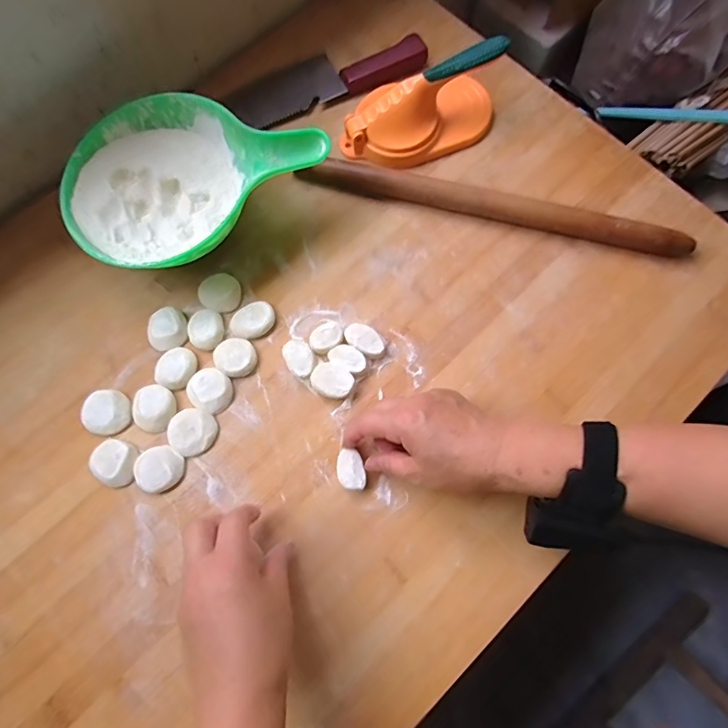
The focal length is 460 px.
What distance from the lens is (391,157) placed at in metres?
0.472

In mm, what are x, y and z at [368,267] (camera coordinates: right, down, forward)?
(5, -95, 451)

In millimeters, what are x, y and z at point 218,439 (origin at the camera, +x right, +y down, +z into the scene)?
(-128, 66, 417)

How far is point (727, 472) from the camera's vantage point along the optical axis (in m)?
0.262

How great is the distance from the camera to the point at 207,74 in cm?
52.8

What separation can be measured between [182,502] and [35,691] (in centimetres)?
17.5

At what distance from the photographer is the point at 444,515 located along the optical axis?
39.1 cm

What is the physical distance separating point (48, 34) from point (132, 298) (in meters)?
0.230

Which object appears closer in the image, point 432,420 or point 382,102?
point 432,420

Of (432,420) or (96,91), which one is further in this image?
(96,91)

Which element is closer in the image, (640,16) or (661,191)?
(661,191)

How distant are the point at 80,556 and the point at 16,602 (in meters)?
0.057

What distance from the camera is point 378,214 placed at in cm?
46.7

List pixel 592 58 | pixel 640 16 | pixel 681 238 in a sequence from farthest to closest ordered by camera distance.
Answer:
pixel 592 58 → pixel 640 16 → pixel 681 238

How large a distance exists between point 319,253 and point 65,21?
288 mm

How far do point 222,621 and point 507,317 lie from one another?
0.331 meters

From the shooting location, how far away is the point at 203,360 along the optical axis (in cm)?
43.9

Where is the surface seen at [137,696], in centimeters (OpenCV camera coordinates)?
(-17.5, 25.8, 37.4)

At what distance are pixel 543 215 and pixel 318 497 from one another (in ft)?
1.094

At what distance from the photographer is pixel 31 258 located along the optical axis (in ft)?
1.585

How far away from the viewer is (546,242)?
44.6 cm

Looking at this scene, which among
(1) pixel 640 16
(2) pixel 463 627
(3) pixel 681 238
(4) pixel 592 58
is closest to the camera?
(2) pixel 463 627

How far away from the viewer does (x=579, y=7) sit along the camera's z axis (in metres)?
0.668
